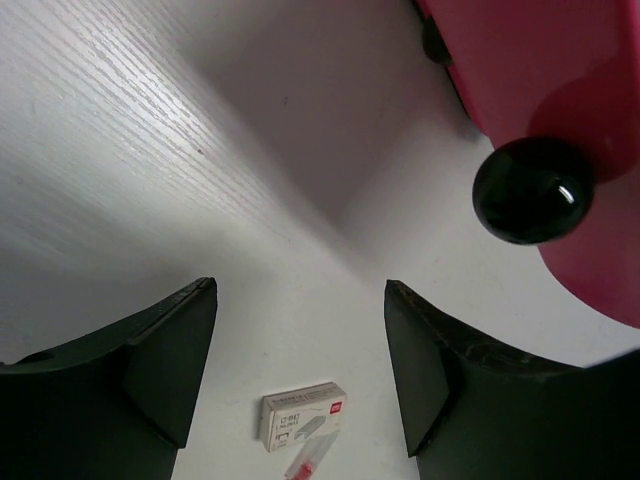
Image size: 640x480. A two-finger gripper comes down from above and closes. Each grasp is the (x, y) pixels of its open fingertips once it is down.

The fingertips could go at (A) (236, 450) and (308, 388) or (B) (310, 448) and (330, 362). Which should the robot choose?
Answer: B

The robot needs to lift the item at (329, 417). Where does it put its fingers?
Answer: [[299, 369], [299, 449]]

